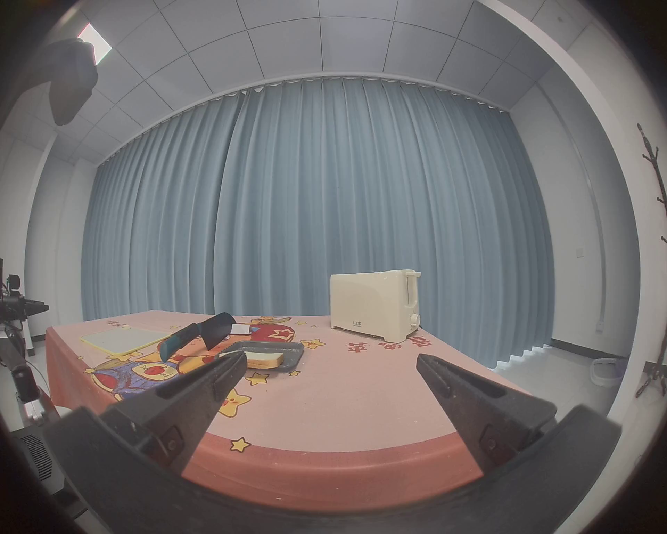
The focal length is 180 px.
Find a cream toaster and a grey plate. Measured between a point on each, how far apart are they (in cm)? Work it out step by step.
Cream toaster: pixel (369, 303), depth: about 40.5 cm
Grey plate: pixel (293, 351), depth: about 33.0 cm
Difference in the image plane: about 18.1 cm
Depth difference = 40.5 - 33.0 = 7.5 cm
Straight-line distance = sqrt(difference in the image plane^2 + depth difference^2) = sqrt(18.1^2 + 7.5^2) = 19.6 cm
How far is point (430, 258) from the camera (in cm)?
115.4
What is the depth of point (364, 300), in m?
0.416
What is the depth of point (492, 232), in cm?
111.3
